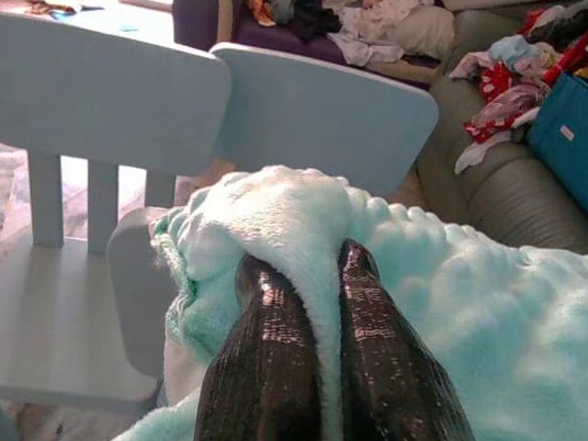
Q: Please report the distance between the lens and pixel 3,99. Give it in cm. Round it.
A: Pixel 3,99 sits about 62 cm away.
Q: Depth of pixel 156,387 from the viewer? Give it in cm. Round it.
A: It's 61 cm away.
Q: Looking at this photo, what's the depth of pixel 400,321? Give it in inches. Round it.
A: I'd say 3 in.
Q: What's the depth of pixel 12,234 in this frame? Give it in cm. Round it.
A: Roughly 110 cm from the viewpoint.
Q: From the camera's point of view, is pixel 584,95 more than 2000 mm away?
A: no
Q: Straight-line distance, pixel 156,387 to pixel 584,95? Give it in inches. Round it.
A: It comes to 39 in.
